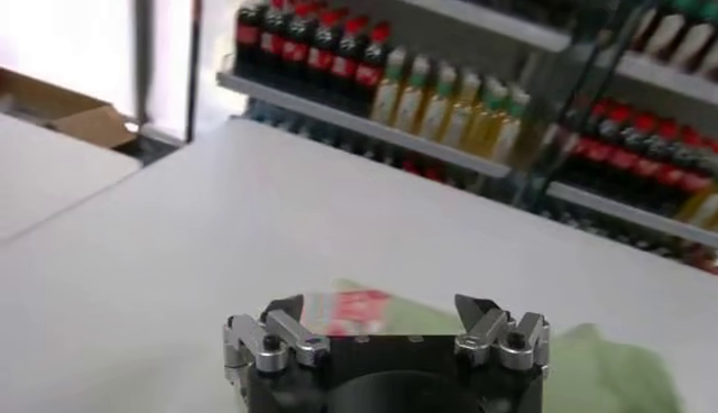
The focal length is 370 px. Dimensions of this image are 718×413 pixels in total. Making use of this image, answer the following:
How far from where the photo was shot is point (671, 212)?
108.3 centimetres

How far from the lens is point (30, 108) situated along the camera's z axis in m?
1.959

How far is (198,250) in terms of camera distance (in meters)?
0.340

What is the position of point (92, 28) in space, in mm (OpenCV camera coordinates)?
(-1270, -874, 1745)

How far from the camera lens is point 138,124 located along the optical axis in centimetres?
195.0

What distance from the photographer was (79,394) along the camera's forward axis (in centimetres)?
21.3

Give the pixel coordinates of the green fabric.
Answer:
(606,366)

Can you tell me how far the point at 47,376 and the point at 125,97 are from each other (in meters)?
2.084

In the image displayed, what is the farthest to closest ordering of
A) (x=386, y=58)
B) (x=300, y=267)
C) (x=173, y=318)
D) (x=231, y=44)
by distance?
(x=231, y=44)
(x=386, y=58)
(x=300, y=267)
(x=173, y=318)

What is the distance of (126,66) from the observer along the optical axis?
1.812m

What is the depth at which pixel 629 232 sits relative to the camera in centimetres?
130.4

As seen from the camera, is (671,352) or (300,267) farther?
(671,352)

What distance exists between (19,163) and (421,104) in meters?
0.888

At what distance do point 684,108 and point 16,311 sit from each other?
5.554ft

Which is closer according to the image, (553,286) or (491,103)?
(553,286)

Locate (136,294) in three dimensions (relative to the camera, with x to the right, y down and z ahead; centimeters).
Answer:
(-17.0, 6.3, 28.0)

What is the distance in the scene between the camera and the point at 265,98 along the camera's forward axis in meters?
1.065

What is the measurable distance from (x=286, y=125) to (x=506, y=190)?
716 millimetres
